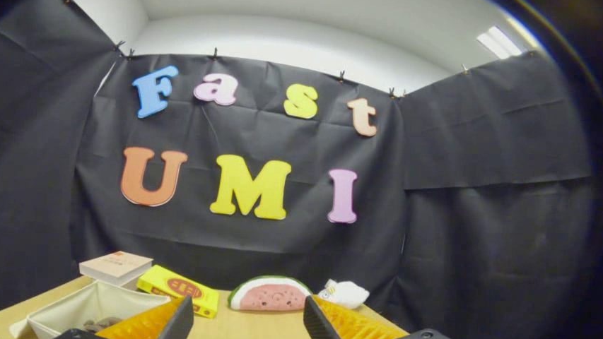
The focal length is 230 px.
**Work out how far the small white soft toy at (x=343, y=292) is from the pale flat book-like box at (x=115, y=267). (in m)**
0.815 m.

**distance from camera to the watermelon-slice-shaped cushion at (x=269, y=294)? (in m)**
0.639 m.

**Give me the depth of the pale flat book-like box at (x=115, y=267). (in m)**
0.477 m.

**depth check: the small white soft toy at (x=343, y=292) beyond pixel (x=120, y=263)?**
Yes.

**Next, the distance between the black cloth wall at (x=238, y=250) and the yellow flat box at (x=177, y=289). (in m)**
0.421 m.

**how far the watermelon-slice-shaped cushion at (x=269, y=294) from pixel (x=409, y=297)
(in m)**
0.906 m.

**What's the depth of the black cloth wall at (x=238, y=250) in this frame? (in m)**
0.948 m.

